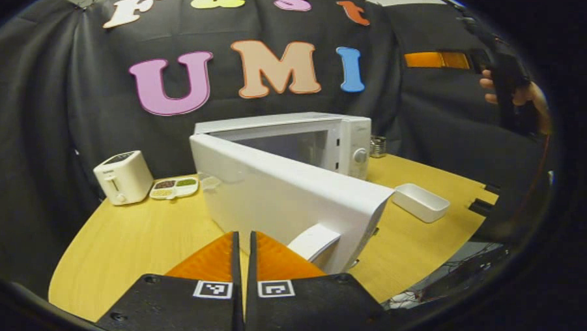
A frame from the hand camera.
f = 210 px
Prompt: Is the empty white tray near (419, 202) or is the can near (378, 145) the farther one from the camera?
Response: can

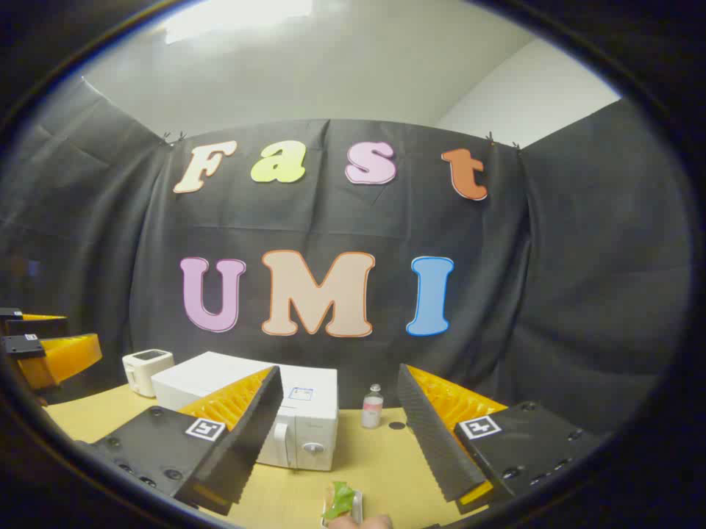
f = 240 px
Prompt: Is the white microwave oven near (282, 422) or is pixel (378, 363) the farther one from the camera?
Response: pixel (378, 363)

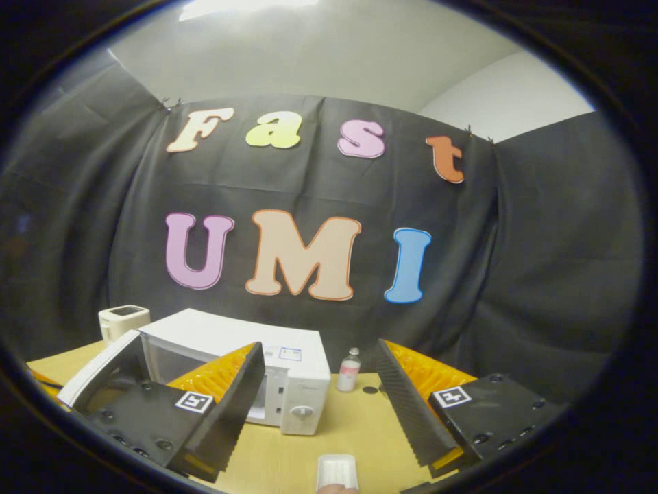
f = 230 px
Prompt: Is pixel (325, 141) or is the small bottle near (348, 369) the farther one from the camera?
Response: pixel (325, 141)

